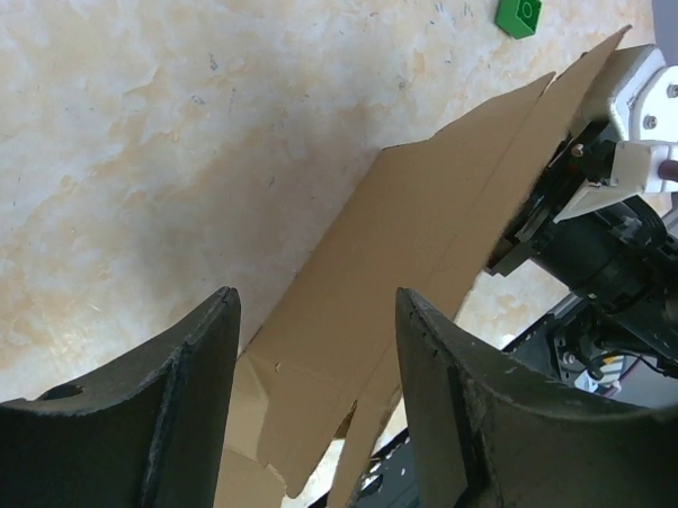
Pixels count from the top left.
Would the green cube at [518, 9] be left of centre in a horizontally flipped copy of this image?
Yes

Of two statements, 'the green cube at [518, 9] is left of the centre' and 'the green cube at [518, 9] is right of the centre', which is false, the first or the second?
The first

